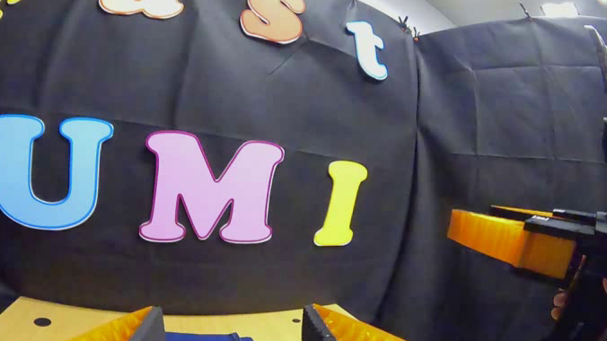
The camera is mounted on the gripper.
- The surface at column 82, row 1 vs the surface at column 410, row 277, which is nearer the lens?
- the surface at column 82, row 1
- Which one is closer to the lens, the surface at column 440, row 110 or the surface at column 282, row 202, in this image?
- the surface at column 282, row 202
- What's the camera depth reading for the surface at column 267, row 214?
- around 0.805 m
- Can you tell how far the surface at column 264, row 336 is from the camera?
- around 0.724 m
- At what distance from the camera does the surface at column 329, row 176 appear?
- around 0.917 m
